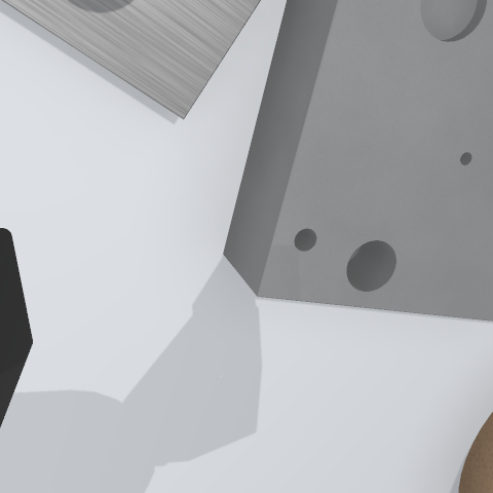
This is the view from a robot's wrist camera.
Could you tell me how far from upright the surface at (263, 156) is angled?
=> 0 deg
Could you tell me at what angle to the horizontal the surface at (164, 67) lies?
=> 0 deg
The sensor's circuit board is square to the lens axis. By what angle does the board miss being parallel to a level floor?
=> 29 deg
